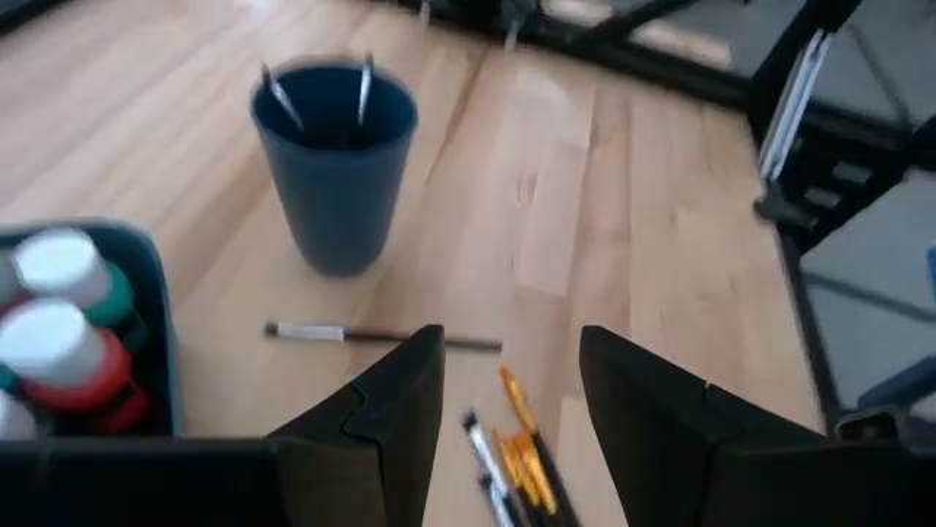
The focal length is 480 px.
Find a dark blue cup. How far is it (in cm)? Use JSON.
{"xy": [337, 163], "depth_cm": 24.5}
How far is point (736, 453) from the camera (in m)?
0.055
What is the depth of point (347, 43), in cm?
52.2
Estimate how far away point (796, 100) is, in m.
0.528
